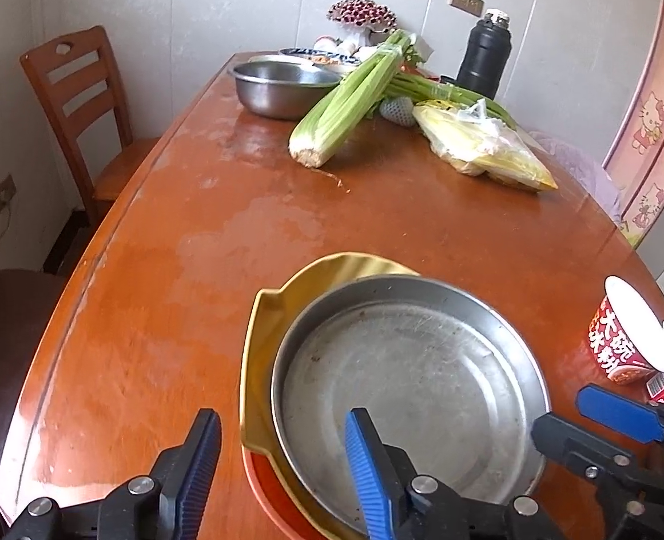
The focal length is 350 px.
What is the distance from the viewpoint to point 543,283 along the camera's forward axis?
314 mm

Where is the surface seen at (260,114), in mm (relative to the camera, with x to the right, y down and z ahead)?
(-93, -223, 458)

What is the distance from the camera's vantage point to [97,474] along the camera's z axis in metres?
0.120

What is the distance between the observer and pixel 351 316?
0.178 metres

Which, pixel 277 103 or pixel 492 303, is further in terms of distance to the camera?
pixel 277 103

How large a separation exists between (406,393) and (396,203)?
0.739 ft

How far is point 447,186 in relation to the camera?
0.408 meters

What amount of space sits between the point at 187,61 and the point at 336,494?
1204 millimetres

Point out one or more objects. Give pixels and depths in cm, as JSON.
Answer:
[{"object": "yellow plate", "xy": [267, 340], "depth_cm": 15.1}, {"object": "steel pan", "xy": [410, 385], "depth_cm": 16.2}]

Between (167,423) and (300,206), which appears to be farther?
(300,206)

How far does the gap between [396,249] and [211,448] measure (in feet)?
0.750

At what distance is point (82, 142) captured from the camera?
0.961 m

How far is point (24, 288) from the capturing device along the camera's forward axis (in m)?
0.502

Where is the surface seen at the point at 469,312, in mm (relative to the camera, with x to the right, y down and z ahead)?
(76, 21, 183)

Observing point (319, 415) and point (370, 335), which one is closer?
point (319, 415)

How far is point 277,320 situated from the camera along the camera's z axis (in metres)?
0.159

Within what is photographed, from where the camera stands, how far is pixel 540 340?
0.832 feet

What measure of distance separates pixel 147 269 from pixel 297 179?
17.6 cm
